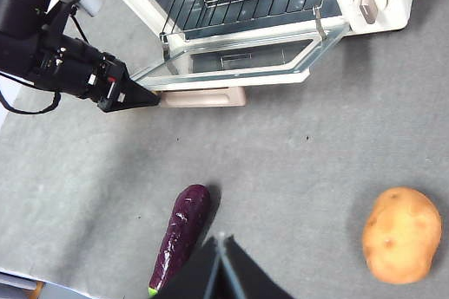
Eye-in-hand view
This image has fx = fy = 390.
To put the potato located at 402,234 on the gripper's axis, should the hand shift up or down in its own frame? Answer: Down.
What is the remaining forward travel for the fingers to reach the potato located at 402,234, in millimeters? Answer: About 187 mm.
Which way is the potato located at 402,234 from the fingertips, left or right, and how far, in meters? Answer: Right 0.158 m.
